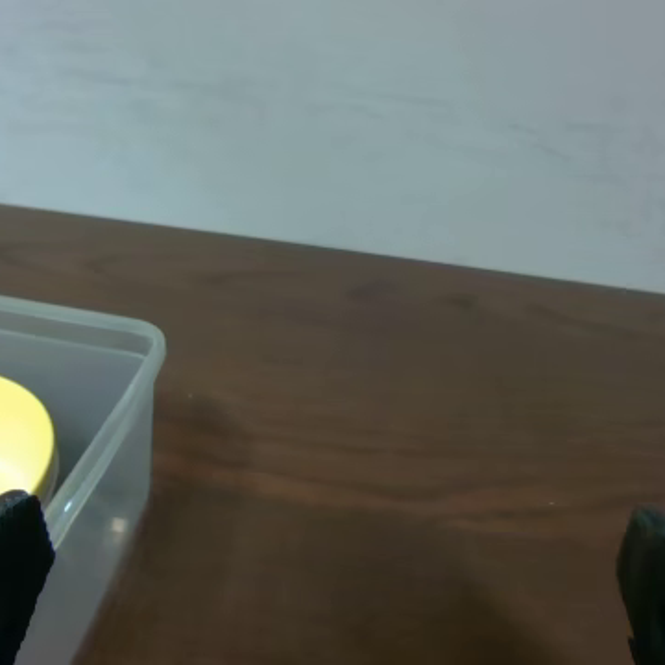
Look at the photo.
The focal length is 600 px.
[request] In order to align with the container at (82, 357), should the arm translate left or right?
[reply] Left!
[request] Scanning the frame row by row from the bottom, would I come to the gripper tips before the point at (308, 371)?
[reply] Yes.
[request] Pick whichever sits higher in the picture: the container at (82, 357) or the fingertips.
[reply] The container at (82, 357) is higher in the picture.
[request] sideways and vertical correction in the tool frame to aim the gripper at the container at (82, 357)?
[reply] Shift 0.113 m left and 0.055 m down.
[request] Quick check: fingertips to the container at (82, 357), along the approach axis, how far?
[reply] 0.174 m in the pointing direction.
